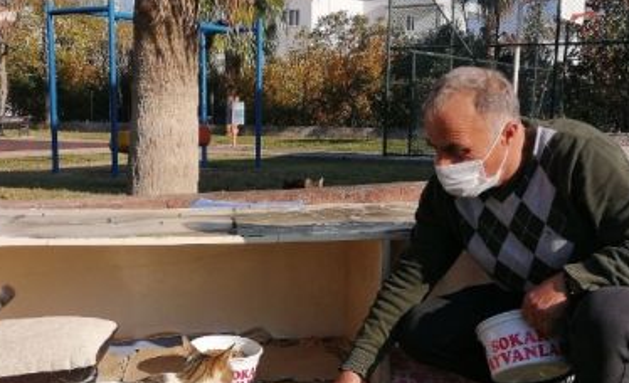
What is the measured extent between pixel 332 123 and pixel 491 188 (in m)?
20.6

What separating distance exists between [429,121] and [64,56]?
2708 cm

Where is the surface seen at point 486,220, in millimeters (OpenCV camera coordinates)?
(629, 109, 2935)

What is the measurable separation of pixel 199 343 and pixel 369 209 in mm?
1190

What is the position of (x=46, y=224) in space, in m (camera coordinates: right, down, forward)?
(-1.26, 0.15, 3.64)

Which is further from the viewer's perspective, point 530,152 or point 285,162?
point 285,162

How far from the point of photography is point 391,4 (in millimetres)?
13442

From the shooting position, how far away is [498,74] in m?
2.72

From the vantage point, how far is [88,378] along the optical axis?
3430 millimetres

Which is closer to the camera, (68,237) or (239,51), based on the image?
(68,237)

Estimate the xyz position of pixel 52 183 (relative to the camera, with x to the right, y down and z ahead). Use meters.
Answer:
(-3.05, -0.09, 9.09)

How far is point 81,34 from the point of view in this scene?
28205 mm

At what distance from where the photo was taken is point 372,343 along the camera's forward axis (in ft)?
9.42

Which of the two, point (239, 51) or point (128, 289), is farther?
point (239, 51)

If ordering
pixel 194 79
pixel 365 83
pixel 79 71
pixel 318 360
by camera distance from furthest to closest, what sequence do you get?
pixel 79 71
pixel 365 83
pixel 194 79
pixel 318 360

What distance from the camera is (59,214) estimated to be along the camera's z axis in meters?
4.03

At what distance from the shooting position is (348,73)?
906 inches

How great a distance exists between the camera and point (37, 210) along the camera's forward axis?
14.0 feet

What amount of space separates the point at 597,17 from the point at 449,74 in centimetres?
1418

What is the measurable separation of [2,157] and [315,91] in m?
11.4

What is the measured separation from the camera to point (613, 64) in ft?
49.1

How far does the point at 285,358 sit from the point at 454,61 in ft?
36.5

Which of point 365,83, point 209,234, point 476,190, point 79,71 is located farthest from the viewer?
point 79,71
